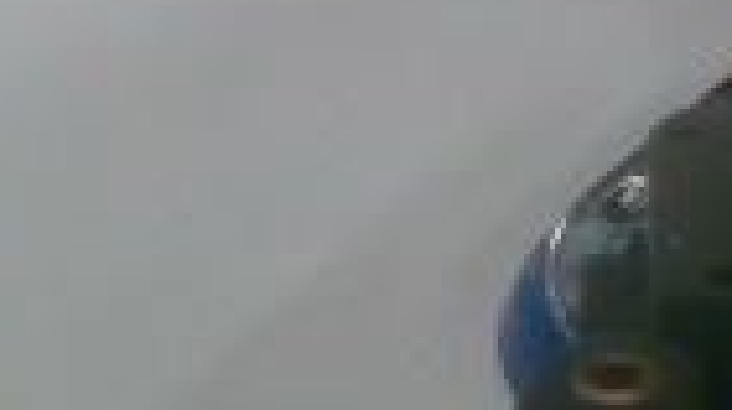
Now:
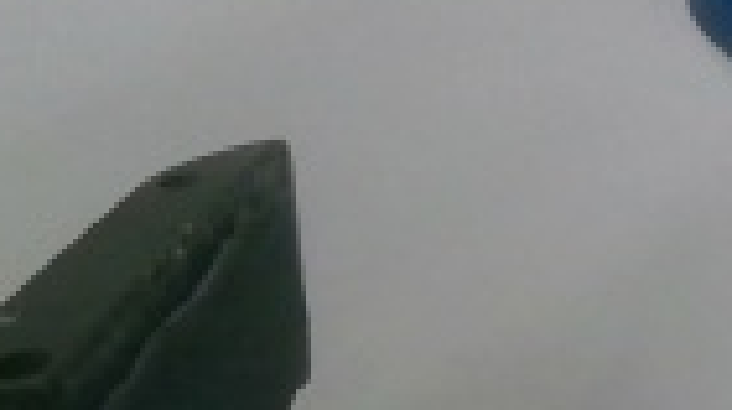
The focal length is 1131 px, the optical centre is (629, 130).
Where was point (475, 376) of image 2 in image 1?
out of view
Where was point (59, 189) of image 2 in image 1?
out of view
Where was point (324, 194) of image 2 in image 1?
out of view
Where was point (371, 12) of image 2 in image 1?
out of view
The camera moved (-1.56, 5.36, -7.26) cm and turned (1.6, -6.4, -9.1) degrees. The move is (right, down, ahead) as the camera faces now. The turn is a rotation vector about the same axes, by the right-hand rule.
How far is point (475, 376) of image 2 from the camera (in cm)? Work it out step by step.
In image 1: out of view, so can't triangulate
Depth by eye ~ 16.1 cm
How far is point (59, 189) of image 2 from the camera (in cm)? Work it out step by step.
In image 1: out of view, so can't triangulate
Depth by eye ~ 17.1 cm
